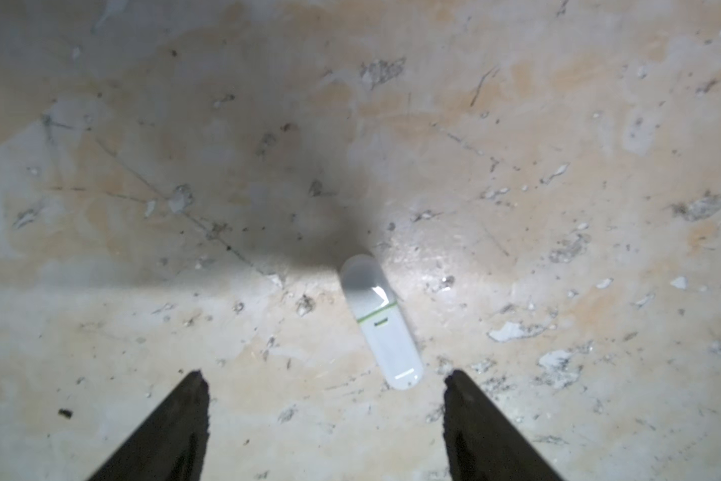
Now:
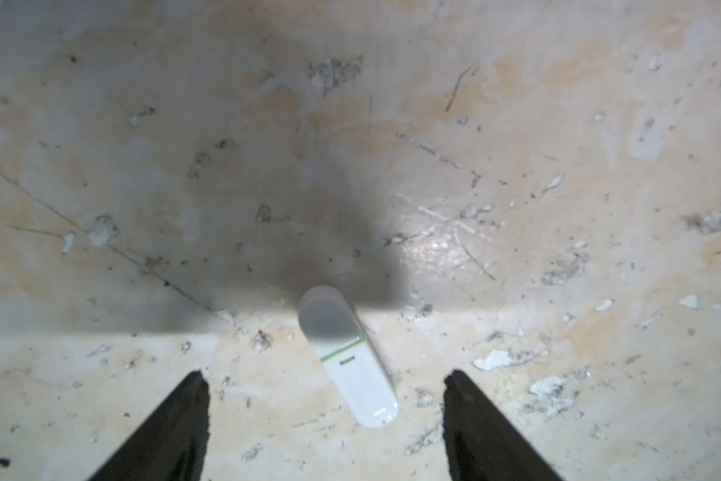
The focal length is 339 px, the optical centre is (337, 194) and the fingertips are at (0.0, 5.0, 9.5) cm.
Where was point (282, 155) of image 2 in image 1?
[334, 139]
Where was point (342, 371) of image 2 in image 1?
[376, 332]
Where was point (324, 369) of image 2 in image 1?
[360, 330]
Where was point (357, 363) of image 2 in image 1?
[389, 326]
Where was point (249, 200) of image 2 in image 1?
[304, 176]
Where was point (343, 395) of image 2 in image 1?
[375, 355]
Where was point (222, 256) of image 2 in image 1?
[277, 225]
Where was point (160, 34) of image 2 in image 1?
[245, 35]
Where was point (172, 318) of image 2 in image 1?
[230, 280]
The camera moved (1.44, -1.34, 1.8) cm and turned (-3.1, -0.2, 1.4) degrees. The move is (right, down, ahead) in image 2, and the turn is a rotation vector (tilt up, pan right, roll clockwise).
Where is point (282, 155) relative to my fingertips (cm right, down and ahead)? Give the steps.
In image 1: (334, 139)
Lens distortion: small
Without the rotation = (334, 139) rotated by (3.1, 0.2, -1.4) degrees = (334, 120)
Shift in x = 334 − 282 = 52 px
Pixels from centre = 334 − 337 = -3 px
Depth = (focal length × move right − pixels from centre × move ahead) / shift = (339 × 1.44 − (-3) × 1.8) / 52 = (488.16 − (-5.4)) / 52 = 493.56 / 52 = 9.5 cm
Right of the camera = (x − centre x) × depth / focal length = (282 − 337) × 9.5 / 339 = -1.5 cm
Down from the camera = (y − centre y) × depth / focal length = (155 − 194) × 9.5 / 339 = -1.1 cm
Offset = (right, down, depth) − fingertips = (-1.5, -1.1, 9.5) − (0.0, 5.0, 9.5) = (-1.5, -6.1, 0.0) cm
Between the fingers? no
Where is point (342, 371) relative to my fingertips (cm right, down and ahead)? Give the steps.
In image 1: (376, 332)
Lens distortion: small
Without the rotation = (376, 332) rotated by (3.1, 0.2, -1.4) degrees = (379, 310)
Shift in y = 310 − 371 = -61 px
Pixels from centre = 310 − 194 = 116 px
Depth = (focal length × move down − pixels from centre × move ahead) / shift = (339 × (-1.34) − 116 × 1.8) / (-61) = (-454.26 − 208.8) / (-61) = -663.06 / (-61) = 10.9 cm
Right of the camera ≈ 0.2 cm
Down from the camera ≈ 5.3 cm
Offset = (right, down, depth) − fingertips = (0.2, 5.3, 10.9) − (0.0, 5.0, 9.5) = (0.2, 0.3, 1.4) cm
Between the fingers? maybe
